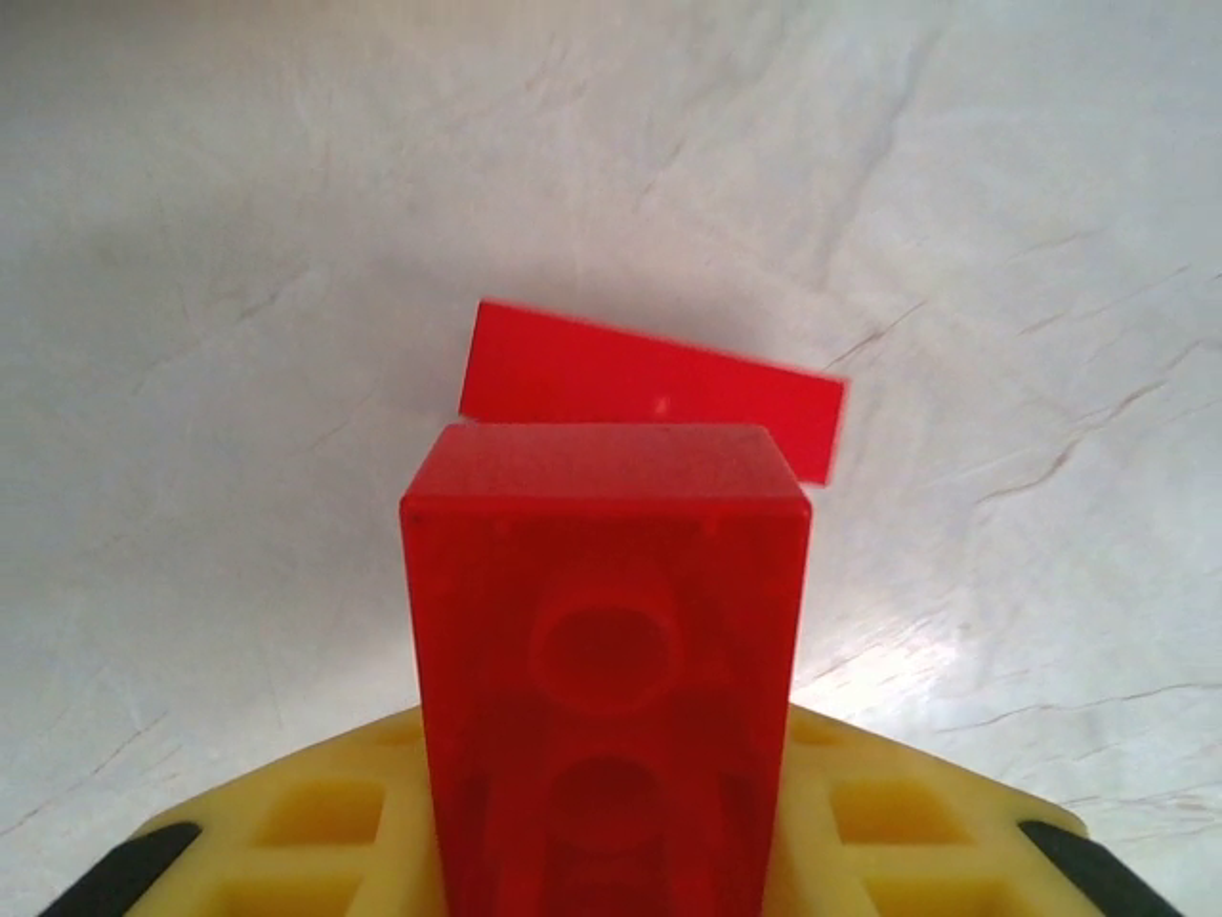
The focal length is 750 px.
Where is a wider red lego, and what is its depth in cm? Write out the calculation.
Pixel: (604, 572)
Opposite edges: (419, 670), (789, 670)
Size in the image = 789 - 419 = 370 px
Real size ≈ 2.9 cm
Depth = focal length * real size / size in the image = 750 * 2.9 / 370 = 5.9 cm
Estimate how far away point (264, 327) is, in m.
0.14
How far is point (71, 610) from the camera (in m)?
0.14
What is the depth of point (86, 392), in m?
0.14
